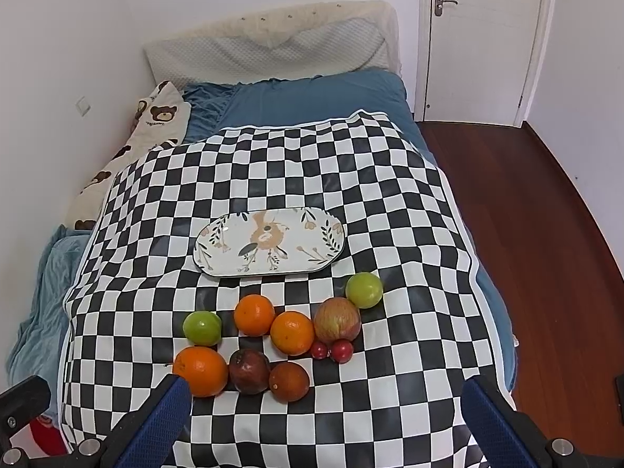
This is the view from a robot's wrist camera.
> If this camera image were flipped horizontally once, which side of the green apple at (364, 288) would the large orange at (201, 367) be on: right or left?
Right.
> If a lidar swept both from the same distance, which of the plate at (291, 238) or the green apple would it hit with more beams?
The plate.
> Sorting by position in the frame with the lowest in the image listed first, which of the large orange at (201, 367) or the green apple comes first?
The large orange.
> Would pulling the green apple toward the large orange at (201, 367) mean dragging it to the right in the image?
No.
> If held right in front of the wrist camera, which would block less of the view, the green apple or the plate at (291, 238)?
The green apple.
